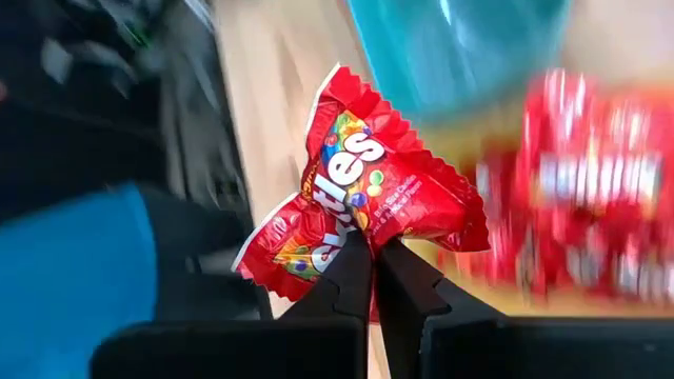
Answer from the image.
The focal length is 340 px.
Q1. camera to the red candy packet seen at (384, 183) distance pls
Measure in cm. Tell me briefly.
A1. The red candy packet seen at (384, 183) sits 9.9 centimeters from the camera.

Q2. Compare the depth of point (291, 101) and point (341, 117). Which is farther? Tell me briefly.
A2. From the camera's viewpoint, the farther of point (291, 101) and point (341, 117) is point (291, 101).

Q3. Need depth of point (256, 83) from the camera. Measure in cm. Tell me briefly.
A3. The z-distance from the camera to point (256, 83) is 47.8 centimeters.

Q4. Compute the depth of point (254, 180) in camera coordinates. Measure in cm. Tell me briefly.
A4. The camera sees point (254, 180) at a depth of 45.8 centimeters.

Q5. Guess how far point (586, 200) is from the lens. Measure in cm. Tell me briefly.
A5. In camera coordinates, point (586, 200) has a depth of 18.2 centimeters.

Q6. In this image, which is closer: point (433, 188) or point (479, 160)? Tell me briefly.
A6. Depth-wise, of point (433, 188) and point (479, 160), the nearer is point (433, 188).

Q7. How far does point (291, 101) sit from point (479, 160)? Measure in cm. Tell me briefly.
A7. Point (291, 101) lies at a distance from point (479, 160) of about 27.0 centimeters.

